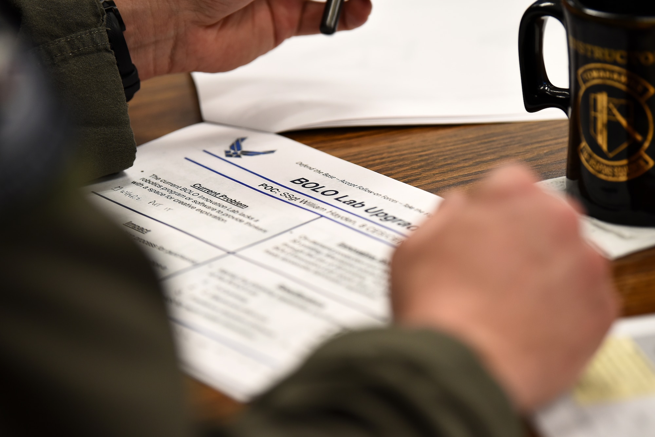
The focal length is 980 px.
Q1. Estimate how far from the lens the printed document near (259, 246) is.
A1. 45.3 centimeters.

